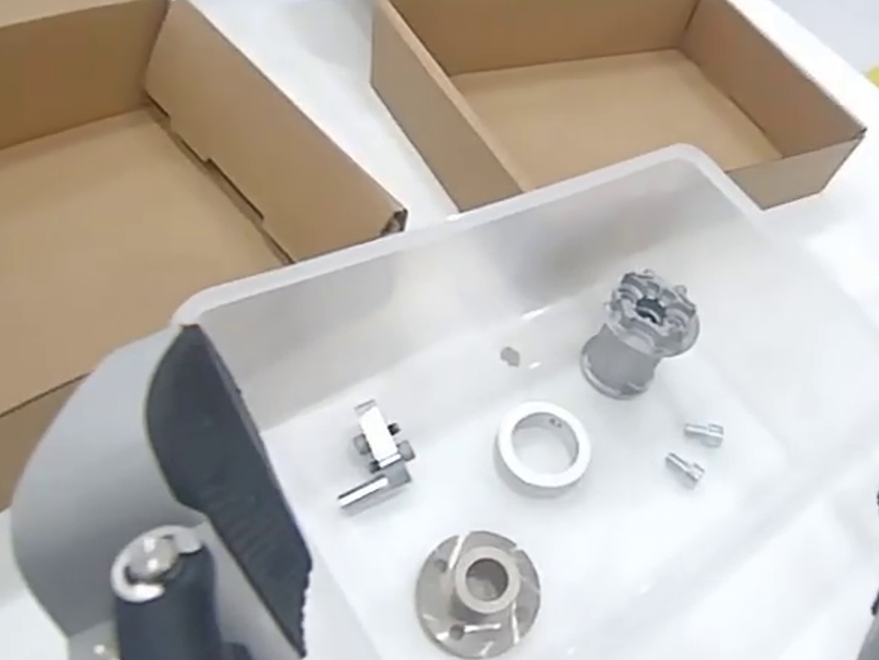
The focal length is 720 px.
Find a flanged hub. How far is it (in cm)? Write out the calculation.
Location: (479, 590)
Edge pixels: (431, 641), (521, 551)
Size in the image = √((521 − 431)² + (641 − 551)²) = 127 px
Actual size ≈ 5.5 cm
Depth = focal length × actual size / size in the image = 720 × 5.5 / 127 = 31.2 cm
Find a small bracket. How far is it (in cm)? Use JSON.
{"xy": [375, 456], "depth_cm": 34.0}
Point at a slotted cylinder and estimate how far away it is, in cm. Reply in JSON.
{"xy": [636, 329], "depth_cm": 38.9}
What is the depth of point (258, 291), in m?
0.282
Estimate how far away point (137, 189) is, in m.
0.414
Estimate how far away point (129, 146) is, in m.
0.432
